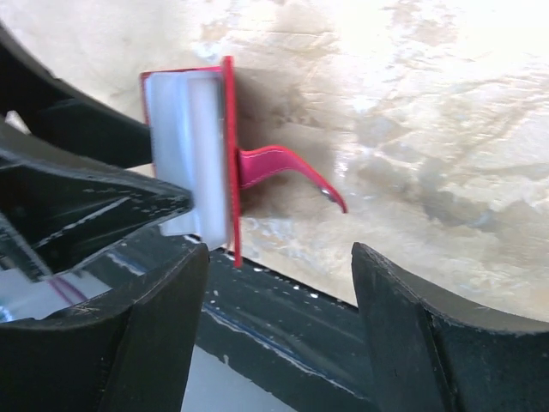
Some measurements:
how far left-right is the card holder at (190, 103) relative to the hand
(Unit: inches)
1.8 in to the left
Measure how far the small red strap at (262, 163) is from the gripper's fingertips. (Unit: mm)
44 mm
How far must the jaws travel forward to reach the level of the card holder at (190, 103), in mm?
68 mm
